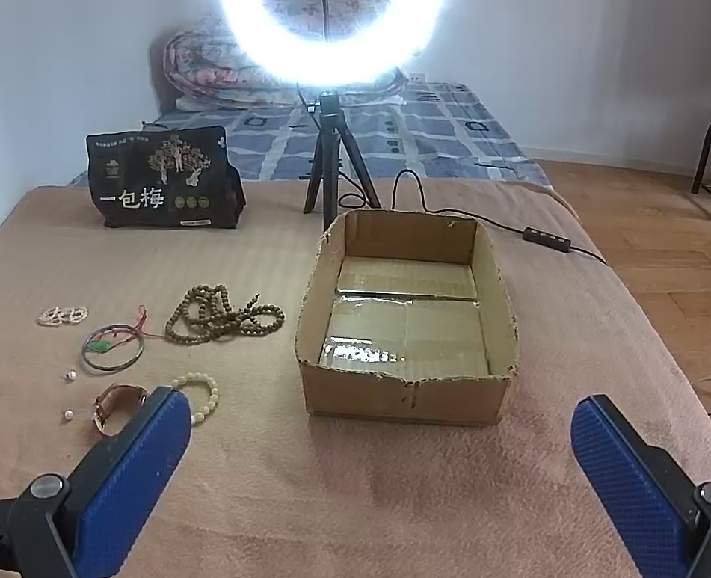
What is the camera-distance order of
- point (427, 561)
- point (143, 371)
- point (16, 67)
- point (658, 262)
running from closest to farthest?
point (427, 561)
point (143, 371)
point (16, 67)
point (658, 262)

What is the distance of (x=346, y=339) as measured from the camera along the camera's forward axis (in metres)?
0.441

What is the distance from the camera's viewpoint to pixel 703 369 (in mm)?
811

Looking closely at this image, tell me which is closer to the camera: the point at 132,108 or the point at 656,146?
the point at 132,108

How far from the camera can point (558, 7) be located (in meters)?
1.446

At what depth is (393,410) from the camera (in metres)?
0.346

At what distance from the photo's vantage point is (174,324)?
0.467m

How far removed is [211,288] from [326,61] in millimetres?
293

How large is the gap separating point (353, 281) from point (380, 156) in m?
0.481

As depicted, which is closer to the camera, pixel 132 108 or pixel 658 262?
pixel 132 108

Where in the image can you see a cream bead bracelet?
(198,392)

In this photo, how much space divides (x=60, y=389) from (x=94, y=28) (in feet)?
2.955

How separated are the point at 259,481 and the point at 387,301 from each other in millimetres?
241

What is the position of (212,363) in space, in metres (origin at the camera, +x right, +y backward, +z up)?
(-0.136, -0.422, -0.072)

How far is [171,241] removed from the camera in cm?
60.9

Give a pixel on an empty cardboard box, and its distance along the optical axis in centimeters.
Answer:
(407,329), 45.3 centimeters

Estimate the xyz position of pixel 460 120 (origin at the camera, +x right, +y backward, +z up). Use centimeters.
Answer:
(29.2, -120.3, 47.1)

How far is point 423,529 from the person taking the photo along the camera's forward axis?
0.943 feet

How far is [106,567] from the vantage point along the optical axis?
0.212 ft
